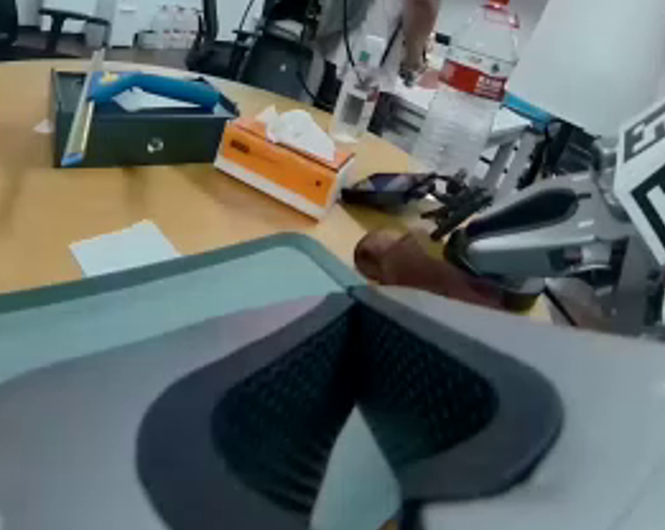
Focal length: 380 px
Camera-wise, the dark box seen at (143, 121) or the spot at (59, 319), which is closer?
Answer:
The spot at (59, 319) is nearer.
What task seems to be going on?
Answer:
Handling items on a table
What's the camera's distance to the spot at (164, 138)? In cm, please.
Answer:
The spot at (164, 138) sits about 42.1 cm away.
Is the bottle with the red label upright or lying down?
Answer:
Upright
Tell me which of the spot at (278, 248) and the spot at (403, 115) sits nearer to the lens.
Answer:
The spot at (278, 248) is closer to the camera.
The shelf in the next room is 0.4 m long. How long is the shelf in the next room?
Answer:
The shelf in the next room is 0.4 m long.
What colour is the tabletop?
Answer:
The tabletop is a light wood brown.
Checking: how far is the dark box seen at (143, 121) from the spot at (403, 115)? In cm, please.
Answer:
Around 96.8 cm, point to point.
